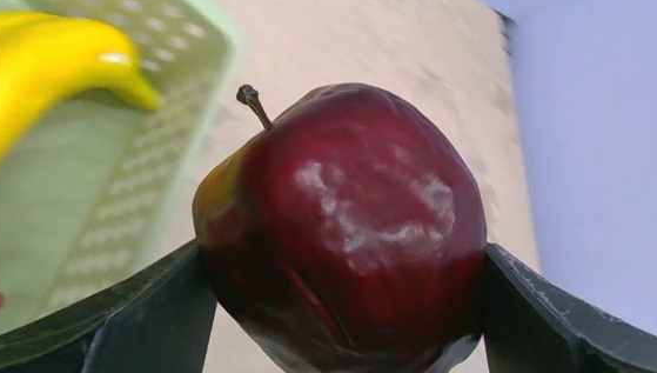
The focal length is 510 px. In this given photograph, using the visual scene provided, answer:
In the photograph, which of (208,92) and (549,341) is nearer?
(549,341)

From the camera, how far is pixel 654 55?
0.652 m

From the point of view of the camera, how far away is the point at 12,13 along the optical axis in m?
0.235

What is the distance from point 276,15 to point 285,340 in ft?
1.137

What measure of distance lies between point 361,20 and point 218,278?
418mm

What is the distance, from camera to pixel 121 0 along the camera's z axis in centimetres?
26.5

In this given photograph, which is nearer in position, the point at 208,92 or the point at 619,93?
the point at 208,92

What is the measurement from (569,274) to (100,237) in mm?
645

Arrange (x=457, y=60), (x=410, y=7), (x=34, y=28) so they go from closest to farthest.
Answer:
(x=34, y=28) → (x=410, y=7) → (x=457, y=60)

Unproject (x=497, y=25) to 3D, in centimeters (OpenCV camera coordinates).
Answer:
(25.6, -24.3, 73.6)

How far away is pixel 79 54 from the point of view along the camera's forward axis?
232 mm

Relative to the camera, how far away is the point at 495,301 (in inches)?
4.77

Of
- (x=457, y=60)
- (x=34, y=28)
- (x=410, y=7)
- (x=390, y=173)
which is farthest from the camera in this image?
(x=457, y=60)

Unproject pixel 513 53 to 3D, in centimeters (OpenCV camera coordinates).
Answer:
(30.6, -22.0, 80.7)

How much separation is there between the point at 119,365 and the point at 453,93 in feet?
1.833

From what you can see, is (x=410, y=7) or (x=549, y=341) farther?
(x=410, y=7)

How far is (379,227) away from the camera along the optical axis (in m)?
0.106

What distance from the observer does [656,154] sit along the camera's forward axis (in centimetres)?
63.7

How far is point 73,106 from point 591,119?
2.200ft

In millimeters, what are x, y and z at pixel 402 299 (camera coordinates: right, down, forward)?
(16, 24, 107)

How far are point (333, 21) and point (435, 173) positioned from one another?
383mm

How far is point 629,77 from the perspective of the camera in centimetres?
67.3

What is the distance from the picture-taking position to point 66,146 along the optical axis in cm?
28.4
